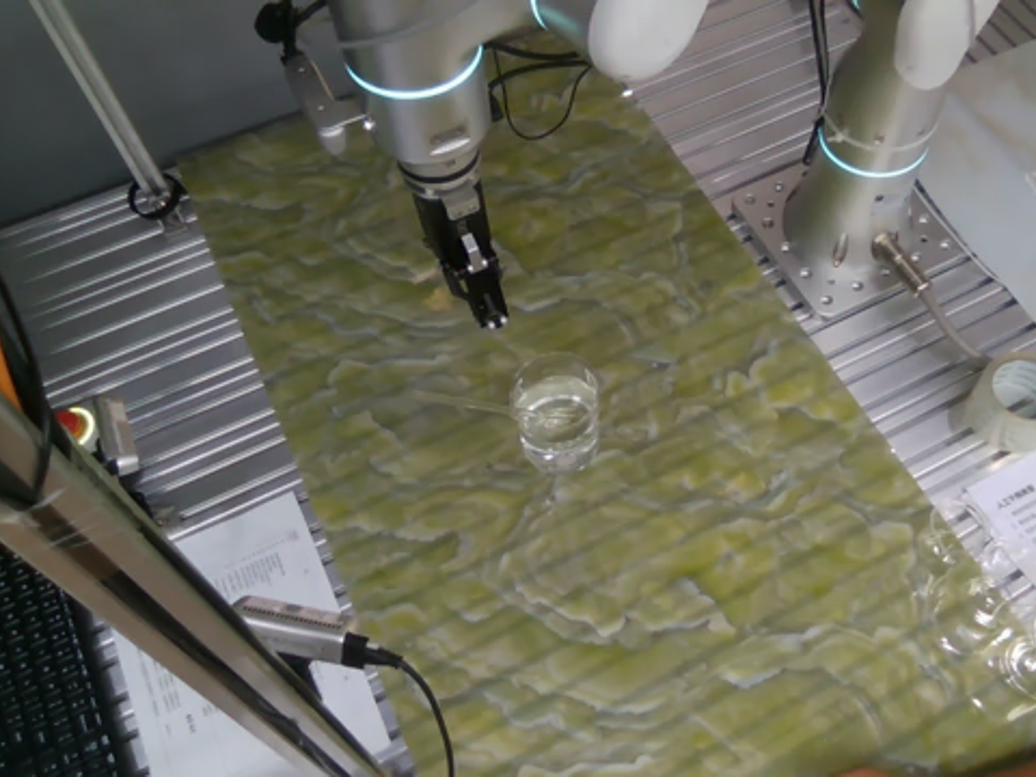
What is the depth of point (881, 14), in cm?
94.2
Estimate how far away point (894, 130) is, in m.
1.054
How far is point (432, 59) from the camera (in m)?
0.693
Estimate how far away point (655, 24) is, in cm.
65.9
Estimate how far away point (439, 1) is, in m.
0.658
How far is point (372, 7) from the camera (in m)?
0.648
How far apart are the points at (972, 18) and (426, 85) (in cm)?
54.3
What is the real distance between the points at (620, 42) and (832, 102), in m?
0.489
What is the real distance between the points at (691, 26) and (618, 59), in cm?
6.4
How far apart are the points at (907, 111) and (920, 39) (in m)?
0.106
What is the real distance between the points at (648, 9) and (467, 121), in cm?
18.3
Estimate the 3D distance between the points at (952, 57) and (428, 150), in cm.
54.3
